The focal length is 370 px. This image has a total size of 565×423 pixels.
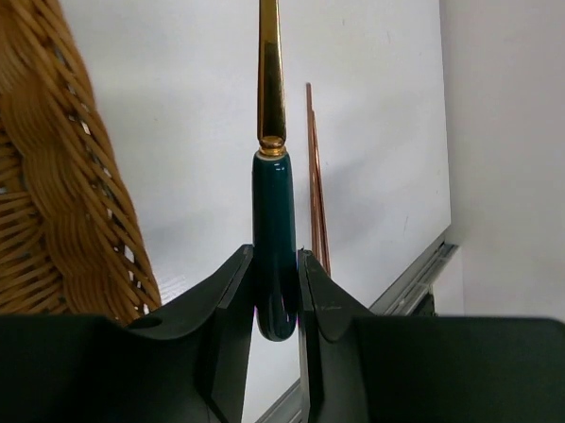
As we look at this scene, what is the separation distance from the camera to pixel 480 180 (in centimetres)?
70.5

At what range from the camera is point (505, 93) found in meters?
0.64

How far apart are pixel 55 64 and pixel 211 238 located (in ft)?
0.52

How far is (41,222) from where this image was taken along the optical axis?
0.18m

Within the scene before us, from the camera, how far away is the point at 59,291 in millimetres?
187

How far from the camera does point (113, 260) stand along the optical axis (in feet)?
0.52

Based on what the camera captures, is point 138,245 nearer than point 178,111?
Yes

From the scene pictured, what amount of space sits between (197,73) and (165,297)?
0.15 metres

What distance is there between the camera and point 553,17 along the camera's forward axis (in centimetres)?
57.5

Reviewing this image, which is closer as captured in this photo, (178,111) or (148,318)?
(148,318)

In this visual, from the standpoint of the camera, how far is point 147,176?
0.766 feet

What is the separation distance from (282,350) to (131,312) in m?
0.21

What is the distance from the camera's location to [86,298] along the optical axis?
0.18 metres

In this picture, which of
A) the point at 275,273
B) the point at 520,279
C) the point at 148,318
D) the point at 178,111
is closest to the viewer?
the point at 148,318

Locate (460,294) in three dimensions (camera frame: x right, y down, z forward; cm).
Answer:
(37.9, 17.6, 77.7)

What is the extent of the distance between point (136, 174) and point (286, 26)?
0.20m

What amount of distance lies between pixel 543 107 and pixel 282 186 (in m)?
0.69

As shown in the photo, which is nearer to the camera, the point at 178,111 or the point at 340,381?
the point at 340,381

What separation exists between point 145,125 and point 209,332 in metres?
0.19

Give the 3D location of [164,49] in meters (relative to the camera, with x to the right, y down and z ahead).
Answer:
(-0.076, -0.105, 0.240)

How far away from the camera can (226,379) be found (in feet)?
0.32

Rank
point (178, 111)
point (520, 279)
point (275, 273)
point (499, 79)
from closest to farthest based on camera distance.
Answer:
point (275, 273) → point (178, 111) → point (499, 79) → point (520, 279)

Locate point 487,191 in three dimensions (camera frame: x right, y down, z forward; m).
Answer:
(0.394, -0.039, 0.704)
